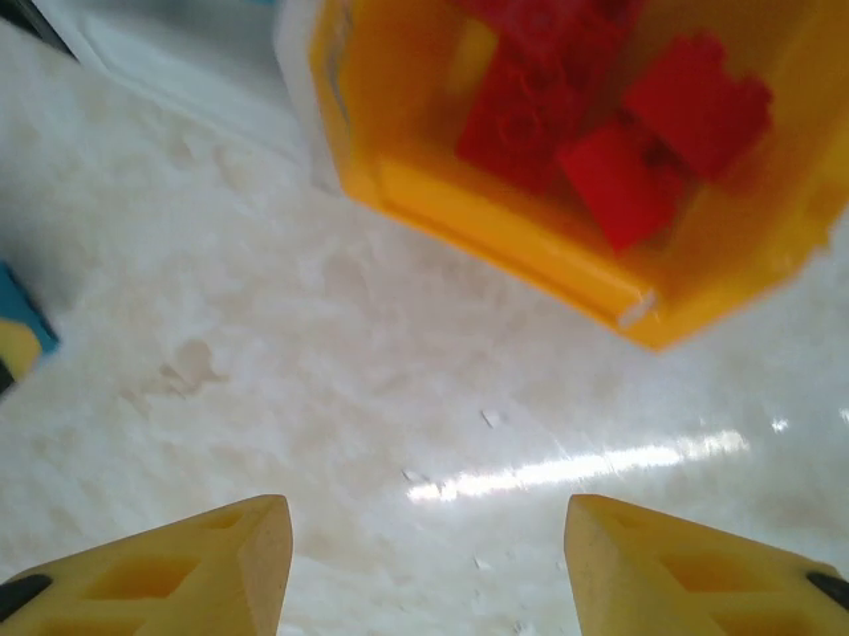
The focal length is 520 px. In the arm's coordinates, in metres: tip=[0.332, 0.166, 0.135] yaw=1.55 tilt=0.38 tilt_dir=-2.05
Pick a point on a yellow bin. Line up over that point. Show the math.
Yellow bin: pixel (399, 65)
Spot straight below the gripper: (534, 327)
Error right in the picture ≈ -0.035 m
Error up in the picture ≈ 0.089 m
Picture right, in the arm's axes = (cos(yaw), sin(yaw)) = (cos(1.55), sin(1.55)) = (0.021, 1.000)
Picture up, in the arm's axes = (-sin(yaw), cos(yaw)) = (-1.000, 0.021)
Move = error right · picture right + error up · picture up = -0.035 · (0.021, 1.000) + 0.089 · (-1.000, 0.021) = (-0.090, -0.033) m
Goal = tip + move = (0.332, 0.166) + (-0.090, -0.033) = (0.242, 0.133) m
Length of the move = √((-0.090)² + (-0.033)²) = 0.096 m
Lined up already (within 0.02 m)? 0.096 ≥ 0.02, so no
